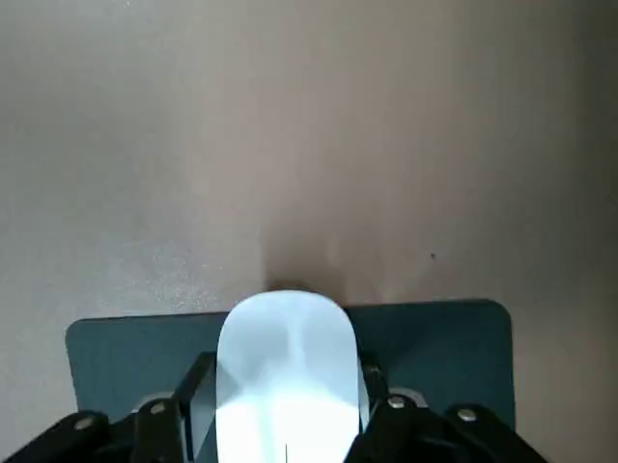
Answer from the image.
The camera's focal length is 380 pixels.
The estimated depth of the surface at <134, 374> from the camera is 0.184 metres.
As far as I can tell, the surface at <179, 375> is 0.180 metres from the camera.
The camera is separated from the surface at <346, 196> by 0.161 metres.
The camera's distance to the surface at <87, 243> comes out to 0.180 metres.
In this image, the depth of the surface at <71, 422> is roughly 0.096 metres.
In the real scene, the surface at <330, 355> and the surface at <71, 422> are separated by 0.087 metres, point to point.
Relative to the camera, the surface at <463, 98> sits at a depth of 0.151 metres.
